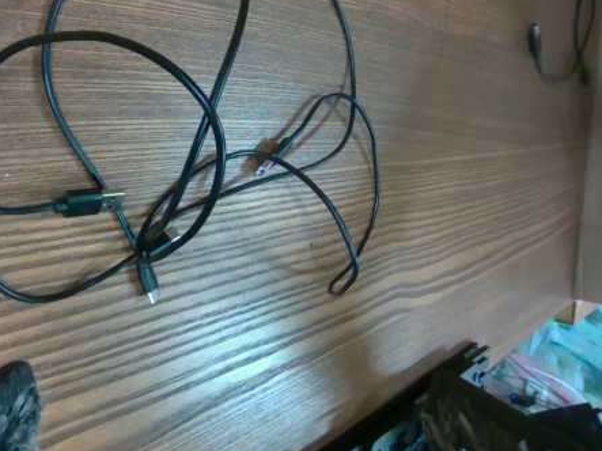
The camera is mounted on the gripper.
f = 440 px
Looking through the camera, the small plug near (83,203) is about 0.215 meters away.
Compared with the fingertips, the small plug near (83,203) sits off to the side by 0.074 meters left.
